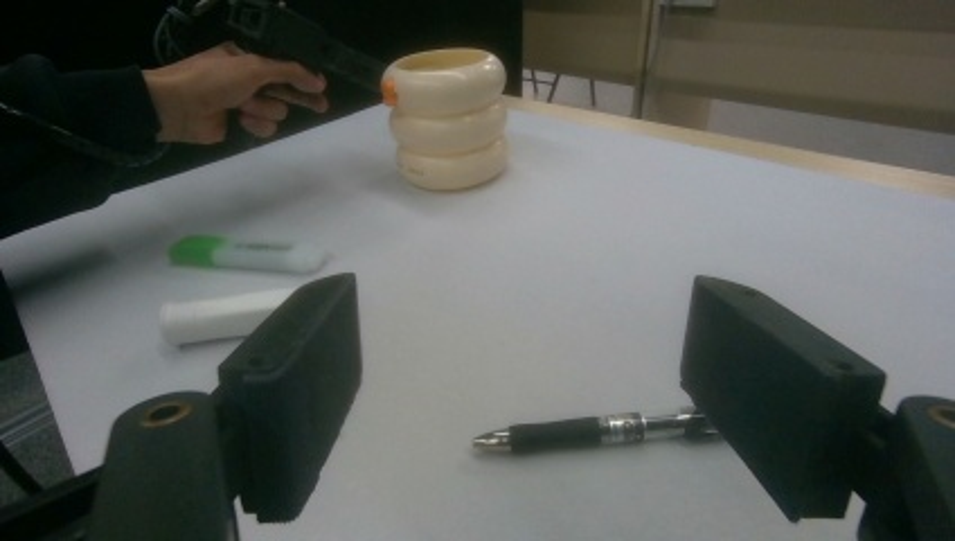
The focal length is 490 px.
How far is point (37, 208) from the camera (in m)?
0.317
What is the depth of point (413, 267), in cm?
33.6
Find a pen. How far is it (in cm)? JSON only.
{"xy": [598, 431], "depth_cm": 20.7}
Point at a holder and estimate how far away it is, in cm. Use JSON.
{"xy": [451, 118], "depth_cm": 38.6}
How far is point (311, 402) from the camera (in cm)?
7.4
